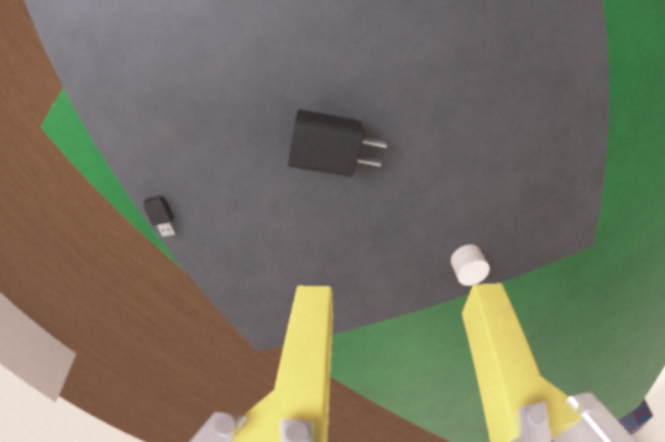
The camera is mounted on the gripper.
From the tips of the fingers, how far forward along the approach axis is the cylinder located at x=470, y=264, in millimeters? 117 millimeters
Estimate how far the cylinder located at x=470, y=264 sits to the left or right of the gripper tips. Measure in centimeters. 8.0 centimeters right
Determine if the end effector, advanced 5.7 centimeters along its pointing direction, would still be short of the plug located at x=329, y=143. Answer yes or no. yes
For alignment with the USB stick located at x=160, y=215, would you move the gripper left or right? left
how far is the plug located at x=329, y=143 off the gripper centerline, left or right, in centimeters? 2.7 centimeters left
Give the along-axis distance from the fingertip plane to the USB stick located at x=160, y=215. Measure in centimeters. 11.3 centimeters
